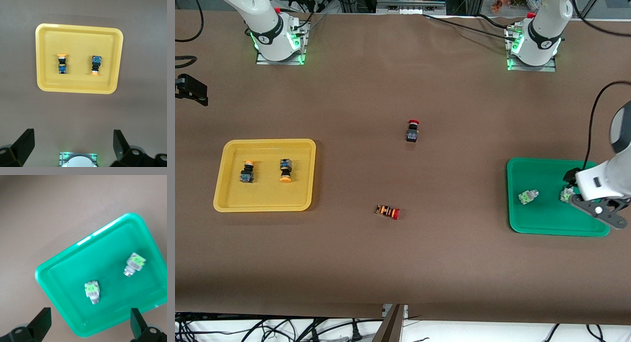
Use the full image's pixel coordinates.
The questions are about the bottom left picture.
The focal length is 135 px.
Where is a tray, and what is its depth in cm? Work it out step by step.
Location: (64, 276)
Edge pixels: (56, 309), (159, 250)
Span in the image = √((159 − 56)² + (309 − 250)²) = 119 px
Physical span ≈ 33.1 cm
Depth = focal length × physical span / span in the image = 135 × 33.1 / 119 = 37.6 cm
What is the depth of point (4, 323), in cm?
46.2
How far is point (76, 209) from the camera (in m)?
0.36
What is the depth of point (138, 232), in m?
0.36
